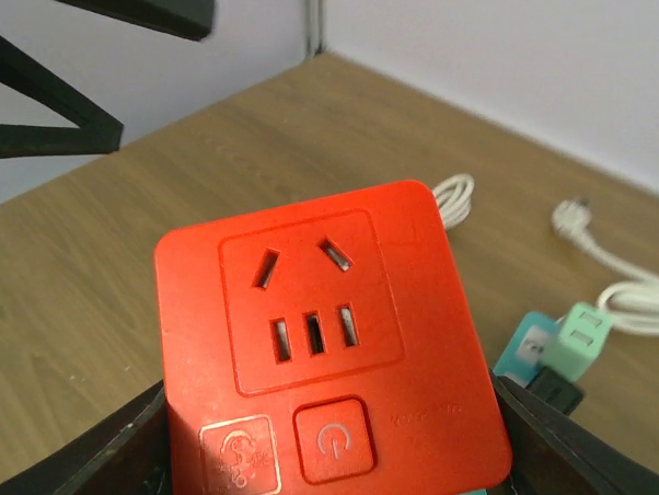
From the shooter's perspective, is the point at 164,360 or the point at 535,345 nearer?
the point at 164,360

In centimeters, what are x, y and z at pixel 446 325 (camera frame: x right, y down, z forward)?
(2.2, 1.4, 7.9)

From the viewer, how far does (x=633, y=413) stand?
314mm

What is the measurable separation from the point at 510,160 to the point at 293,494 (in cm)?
52.4

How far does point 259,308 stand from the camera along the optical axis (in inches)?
3.22

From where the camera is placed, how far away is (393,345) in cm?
7.8

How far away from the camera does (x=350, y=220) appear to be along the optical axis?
0.283 ft

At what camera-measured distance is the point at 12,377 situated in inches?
13.12

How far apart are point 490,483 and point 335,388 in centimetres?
3.0

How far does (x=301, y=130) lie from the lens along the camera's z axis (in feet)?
1.834

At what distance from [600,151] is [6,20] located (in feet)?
2.189

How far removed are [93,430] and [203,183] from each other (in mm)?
448

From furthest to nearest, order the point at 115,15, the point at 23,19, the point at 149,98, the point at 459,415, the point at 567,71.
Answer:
the point at 149,98 → the point at 567,71 → the point at 23,19 → the point at 115,15 → the point at 459,415

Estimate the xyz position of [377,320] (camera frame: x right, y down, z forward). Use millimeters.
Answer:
(9, 14, 80)

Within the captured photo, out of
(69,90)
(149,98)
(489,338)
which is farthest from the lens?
(149,98)

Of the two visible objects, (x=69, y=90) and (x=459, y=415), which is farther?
(x=69, y=90)

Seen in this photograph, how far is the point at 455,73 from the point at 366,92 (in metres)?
0.128

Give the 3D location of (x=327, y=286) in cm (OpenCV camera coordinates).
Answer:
(0.0, 0.7, 8.2)

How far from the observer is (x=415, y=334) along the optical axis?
7.8 cm

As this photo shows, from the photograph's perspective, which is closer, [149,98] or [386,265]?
[386,265]

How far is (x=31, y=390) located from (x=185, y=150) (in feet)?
1.021

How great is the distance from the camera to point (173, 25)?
0.120 metres

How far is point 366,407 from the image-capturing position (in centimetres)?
7.5
